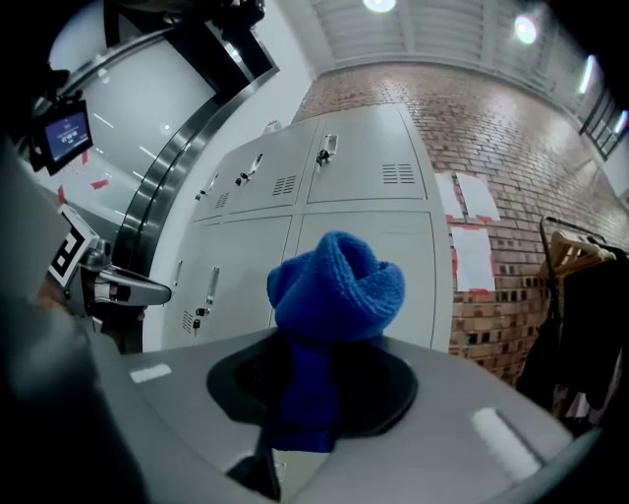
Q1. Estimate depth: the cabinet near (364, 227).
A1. About 27.6 centimetres

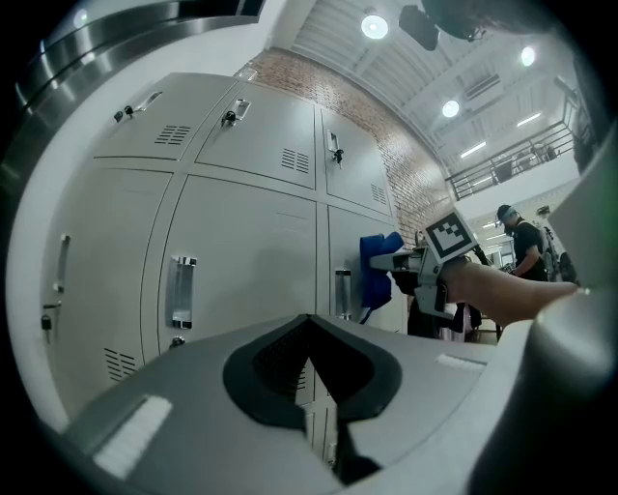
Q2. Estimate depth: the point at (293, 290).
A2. About 24.9 centimetres

